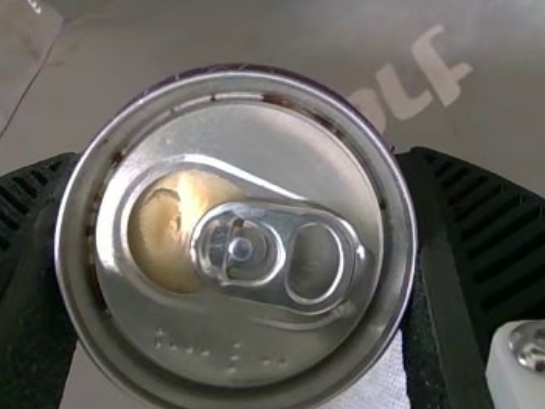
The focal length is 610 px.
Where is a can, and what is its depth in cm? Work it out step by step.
Position in the image: (235, 355)
Edges: (55, 244), (416, 244)
Size in the image = 416 - 55 = 361 px
True size ~ 5.5 cm
Distance from the camera = focal length * true size / size in the image = 610 * 5.5 / 361 = 9.3 cm
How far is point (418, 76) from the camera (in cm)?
29.1
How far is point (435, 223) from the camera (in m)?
0.095
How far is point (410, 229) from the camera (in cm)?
9.4
